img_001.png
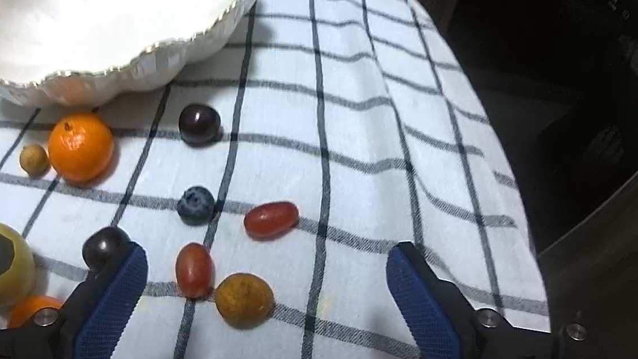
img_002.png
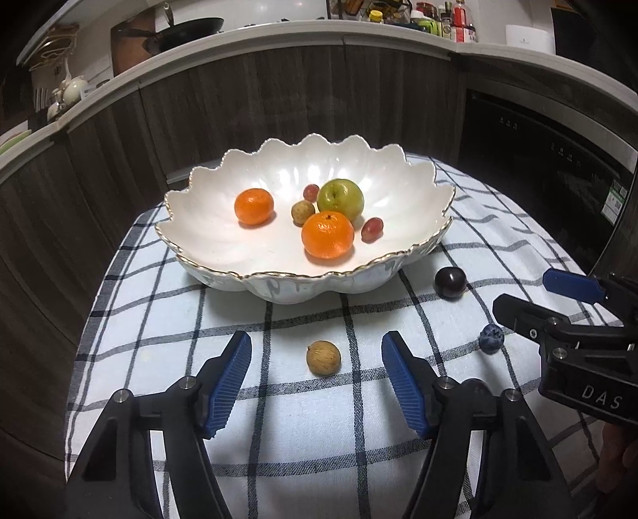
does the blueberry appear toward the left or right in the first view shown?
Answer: left
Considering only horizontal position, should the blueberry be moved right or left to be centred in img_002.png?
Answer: left
